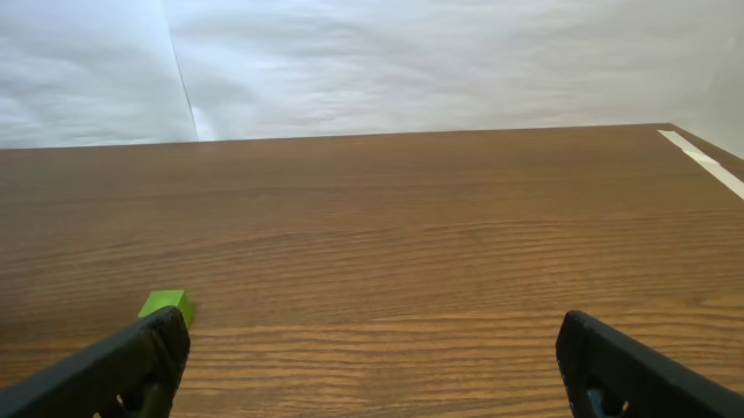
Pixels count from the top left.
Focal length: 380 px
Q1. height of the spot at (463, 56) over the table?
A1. Measured up from the table, the spot at (463, 56) is at 11.9 centimeters.

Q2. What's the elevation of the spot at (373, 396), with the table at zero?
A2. The spot at (373, 396) is 0.0 centimeters above the table.

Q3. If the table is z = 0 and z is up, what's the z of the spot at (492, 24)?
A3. Measured up from the table, the spot at (492, 24) is at 16.2 centimeters.

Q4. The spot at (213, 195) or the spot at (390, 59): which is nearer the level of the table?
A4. The one that's lower is the spot at (213, 195).

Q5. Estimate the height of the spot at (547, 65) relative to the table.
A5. Relative to the table, the height of the spot at (547, 65) is 10.2 centimeters.

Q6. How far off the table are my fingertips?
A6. The fingertips are 16.8 centimeters off the table.

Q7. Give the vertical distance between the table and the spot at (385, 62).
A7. The spot at (385, 62) is 11.3 centimeters above the table.

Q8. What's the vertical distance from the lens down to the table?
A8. The camera is 25.0 centimeters above the table.

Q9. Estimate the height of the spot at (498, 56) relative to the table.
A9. The spot at (498, 56) is 11.7 centimeters above the table.

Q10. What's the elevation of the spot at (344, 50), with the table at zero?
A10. Relative to the table, the height of the spot at (344, 50) is 13.2 centimeters.

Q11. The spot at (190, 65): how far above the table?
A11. Measured up from the table, the spot at (190, 65) is at 12.0 centimeters.

